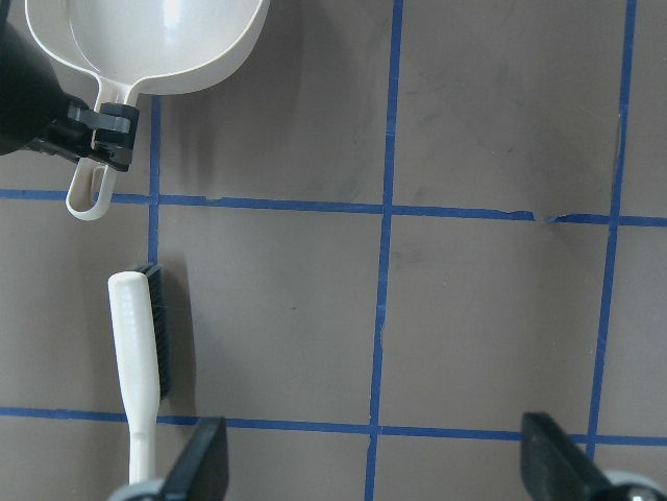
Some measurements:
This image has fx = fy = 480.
Determine whether pixel (578, 147) or pixel (248, 49) is closer to the camera.
A: pixel (248, 49) B: pixel (578, 147)
Answer:
A
Determine whether pixel (290, 85) is positioned at a distance of less than 20 cm from the camera.
A: Yes B: No
Answer:
B
how far away is pixel (509, 437) from the camera in this shot
A: 19.3 cm B: 86.0 cm C: 31.7 cm D: 52.2 cm
Answer:
D
Need depth of pixel (3, 416) from the camera.
A: 23.4 cm B: 78.9 cm C: 35.1 cm D: 52.6 cm
Answer:
D
